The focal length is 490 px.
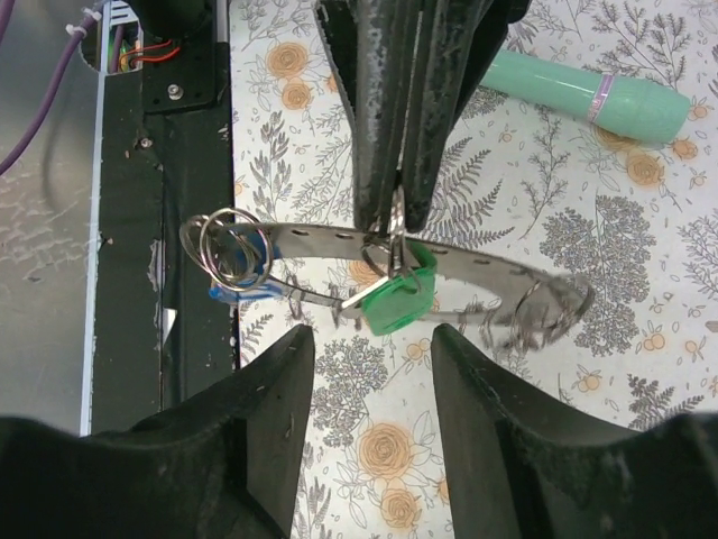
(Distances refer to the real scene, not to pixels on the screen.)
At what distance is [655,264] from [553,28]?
233 mm

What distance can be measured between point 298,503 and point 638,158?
388 mm

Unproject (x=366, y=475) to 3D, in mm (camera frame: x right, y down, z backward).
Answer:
(6, 154, -360)

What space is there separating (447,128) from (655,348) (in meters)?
0.348

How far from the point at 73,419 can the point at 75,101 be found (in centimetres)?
29.7

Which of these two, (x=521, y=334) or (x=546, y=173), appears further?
(x=546, y=173)

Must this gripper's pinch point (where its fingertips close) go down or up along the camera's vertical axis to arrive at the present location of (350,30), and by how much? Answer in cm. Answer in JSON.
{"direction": "up", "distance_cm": 8.3}

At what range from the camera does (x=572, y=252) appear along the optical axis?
15.12 inches

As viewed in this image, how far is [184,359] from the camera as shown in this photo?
39.8cm

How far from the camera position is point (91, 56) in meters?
0.487

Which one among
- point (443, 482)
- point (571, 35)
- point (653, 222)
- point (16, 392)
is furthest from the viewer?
point (571, 35)

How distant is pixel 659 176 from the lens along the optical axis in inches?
15.40

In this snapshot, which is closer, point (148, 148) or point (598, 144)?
point (598, 144)

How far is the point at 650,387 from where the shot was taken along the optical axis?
0.351m

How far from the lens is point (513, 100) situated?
42.4 centimetres

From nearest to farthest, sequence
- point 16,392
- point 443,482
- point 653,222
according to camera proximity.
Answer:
point 443,482 < point 653,222 < point 16,392

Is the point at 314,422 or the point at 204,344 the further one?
the point at 204,344

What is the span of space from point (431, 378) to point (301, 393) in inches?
10.38

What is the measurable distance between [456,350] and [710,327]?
34.2cm

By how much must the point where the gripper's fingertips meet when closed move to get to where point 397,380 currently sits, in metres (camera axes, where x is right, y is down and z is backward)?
(0.026, 0.066, -0.226)

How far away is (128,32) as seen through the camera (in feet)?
1.613

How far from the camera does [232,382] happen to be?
99mm

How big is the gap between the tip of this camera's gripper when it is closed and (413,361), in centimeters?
23.7

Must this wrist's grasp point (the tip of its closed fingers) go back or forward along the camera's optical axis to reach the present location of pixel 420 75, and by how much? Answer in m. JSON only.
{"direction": "back", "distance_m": 0.059}

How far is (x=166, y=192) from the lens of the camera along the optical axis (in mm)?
437

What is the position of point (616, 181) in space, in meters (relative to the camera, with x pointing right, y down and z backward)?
(0.214, -0.073, -0.394)

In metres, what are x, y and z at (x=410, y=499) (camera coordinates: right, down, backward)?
(0.038, 0.169, -0.352)
